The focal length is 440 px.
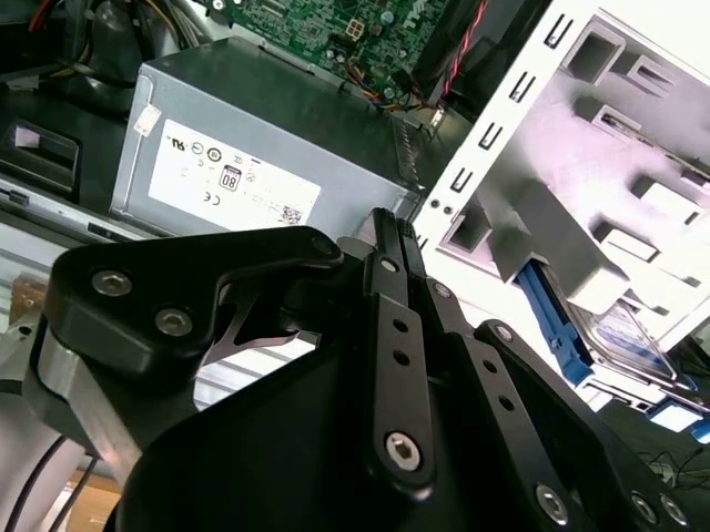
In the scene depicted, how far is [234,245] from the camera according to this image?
0.10 m

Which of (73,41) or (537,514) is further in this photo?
(73,41)

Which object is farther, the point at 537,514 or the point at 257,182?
the point at 257,182

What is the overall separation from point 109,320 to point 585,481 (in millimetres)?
93

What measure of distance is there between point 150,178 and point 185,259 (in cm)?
14.8

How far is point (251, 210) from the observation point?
22.1cm

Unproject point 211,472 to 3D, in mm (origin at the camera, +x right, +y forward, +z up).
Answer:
(-19, 57, -27)

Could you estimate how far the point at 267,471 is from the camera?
0.06m

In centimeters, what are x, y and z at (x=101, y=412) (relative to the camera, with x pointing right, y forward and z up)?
(-4.1, 7.0, -2.4)

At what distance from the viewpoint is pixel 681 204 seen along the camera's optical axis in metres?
0.36

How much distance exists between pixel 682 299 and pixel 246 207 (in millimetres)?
440

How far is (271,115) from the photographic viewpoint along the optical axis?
0.21 m

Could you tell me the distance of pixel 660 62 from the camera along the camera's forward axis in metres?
0.30

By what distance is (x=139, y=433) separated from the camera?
6.6 centimetres

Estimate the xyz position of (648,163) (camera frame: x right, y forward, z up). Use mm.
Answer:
(239, 353, 81)

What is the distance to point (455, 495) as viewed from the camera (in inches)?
2.67

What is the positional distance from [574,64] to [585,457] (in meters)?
0.30

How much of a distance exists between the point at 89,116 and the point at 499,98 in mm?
309

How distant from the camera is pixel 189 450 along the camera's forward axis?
0.06m

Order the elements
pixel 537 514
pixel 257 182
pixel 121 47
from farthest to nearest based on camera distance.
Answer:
pixel 121 47, pixel 257 182, pixel 537 514

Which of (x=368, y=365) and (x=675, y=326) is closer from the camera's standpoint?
(x=368, y=365)

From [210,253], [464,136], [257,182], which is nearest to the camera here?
[210,253]

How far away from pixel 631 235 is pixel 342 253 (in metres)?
0.36
